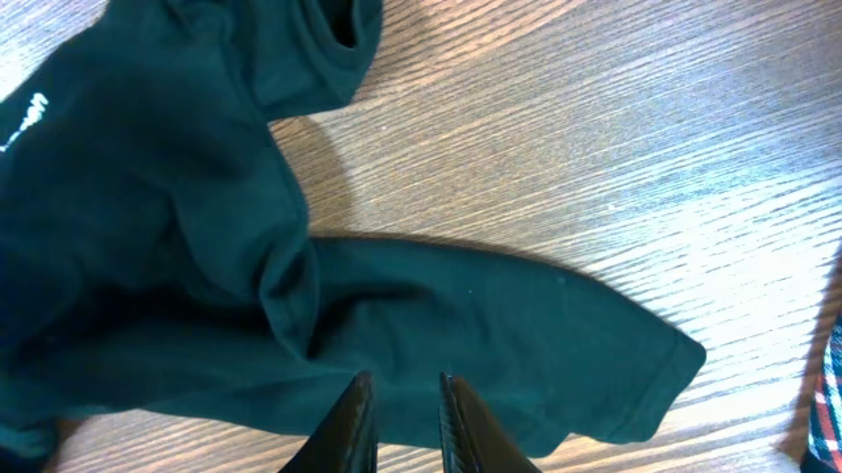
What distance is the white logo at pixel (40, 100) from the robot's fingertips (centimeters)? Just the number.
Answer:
23.1
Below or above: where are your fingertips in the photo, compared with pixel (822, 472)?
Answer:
above
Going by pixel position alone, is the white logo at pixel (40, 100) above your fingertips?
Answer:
yes
